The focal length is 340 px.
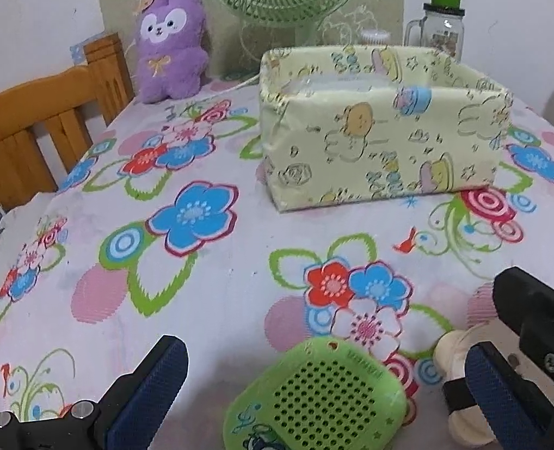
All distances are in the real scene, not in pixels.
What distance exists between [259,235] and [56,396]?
0.194 meters

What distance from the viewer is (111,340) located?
19.9cm

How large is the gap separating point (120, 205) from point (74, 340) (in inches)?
6.08

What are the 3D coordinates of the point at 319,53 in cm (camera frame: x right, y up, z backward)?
(3.9, 18.1, -31.6)

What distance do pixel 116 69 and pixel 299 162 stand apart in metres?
0.536

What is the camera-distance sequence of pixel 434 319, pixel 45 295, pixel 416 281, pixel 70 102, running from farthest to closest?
pixel 70 102 > pixel 45 295 > pixel 416 281 > pixel 434 319

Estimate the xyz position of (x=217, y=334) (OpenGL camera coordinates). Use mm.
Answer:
(-38, -66, -196)

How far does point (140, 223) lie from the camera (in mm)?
289

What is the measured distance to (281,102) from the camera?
7.95 inches

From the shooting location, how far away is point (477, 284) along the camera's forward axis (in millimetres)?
193

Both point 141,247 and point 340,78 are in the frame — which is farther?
point 340,78

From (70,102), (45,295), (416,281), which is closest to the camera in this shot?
(416,281)

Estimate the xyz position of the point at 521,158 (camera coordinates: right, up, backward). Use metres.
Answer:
(0.273, 0.081, -0.300)

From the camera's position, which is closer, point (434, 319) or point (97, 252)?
point (434, 319)

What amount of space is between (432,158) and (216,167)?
8.27 inches

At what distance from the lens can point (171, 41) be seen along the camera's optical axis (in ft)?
1.592

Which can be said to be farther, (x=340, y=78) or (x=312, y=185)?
(x=340, y=78)

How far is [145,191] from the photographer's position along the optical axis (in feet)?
1.079

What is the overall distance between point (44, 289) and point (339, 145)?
27.6 centimetres

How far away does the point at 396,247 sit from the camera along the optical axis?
227mm

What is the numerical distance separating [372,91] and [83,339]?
26.2 centimetres

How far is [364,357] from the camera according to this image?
0.532 feet

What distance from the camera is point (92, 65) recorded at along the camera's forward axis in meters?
0.539
